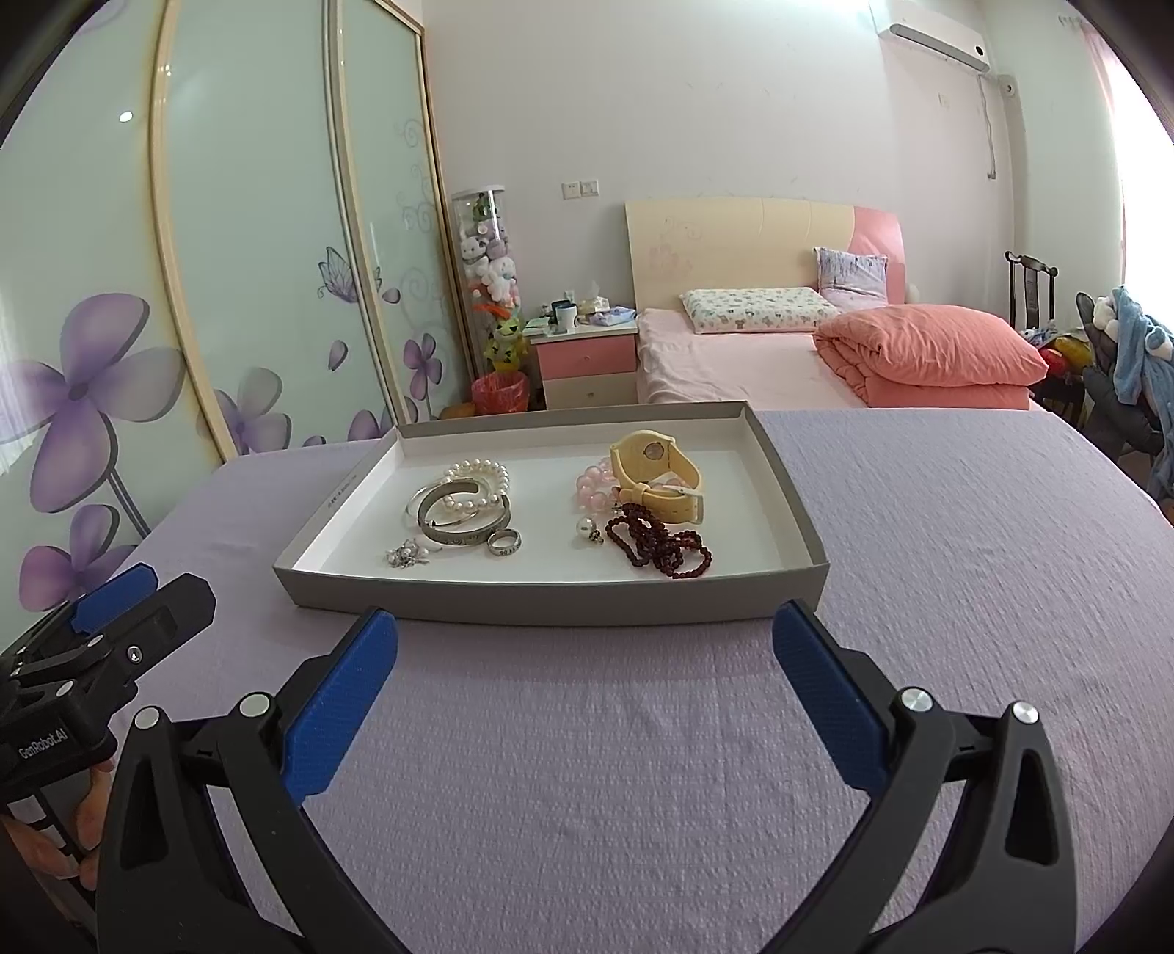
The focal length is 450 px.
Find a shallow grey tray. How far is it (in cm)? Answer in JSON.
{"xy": [551, 606], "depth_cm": 21.6}
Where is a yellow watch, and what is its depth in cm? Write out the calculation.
Pixel: (657, 470)
Opposite edges: (614, 477), (701, 477)
Span in pixels = 701 - 614 = 87 px
Physical span: about 5.7 cm
Depth = focal length * physical span / span in pixels = 450 * 5.7 / 87 = 29.5 cm
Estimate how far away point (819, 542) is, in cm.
20.5
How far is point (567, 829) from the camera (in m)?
0.135
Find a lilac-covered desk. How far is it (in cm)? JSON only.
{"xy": [661, 771], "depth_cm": 15.4}
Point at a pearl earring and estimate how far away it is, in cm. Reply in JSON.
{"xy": [588, 530], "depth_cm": 29.3}
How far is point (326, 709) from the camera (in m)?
0.068
